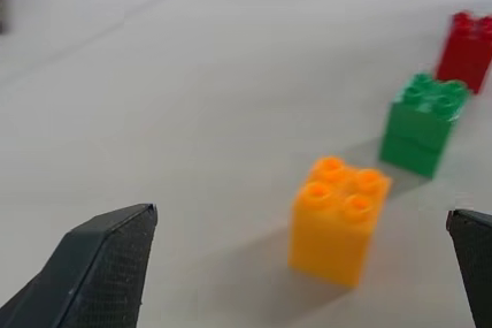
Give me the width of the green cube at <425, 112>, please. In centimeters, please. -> Close to 3.0 cm.
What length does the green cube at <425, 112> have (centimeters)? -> About 4.6 cm.
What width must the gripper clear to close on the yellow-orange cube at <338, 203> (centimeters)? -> 3.0 cm, roughly.
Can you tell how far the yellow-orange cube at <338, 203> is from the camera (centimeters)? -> About 16.8 cm from the camera.
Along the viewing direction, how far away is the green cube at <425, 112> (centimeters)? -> The camera is 21.5 cm from the green cube at <425, 112>.
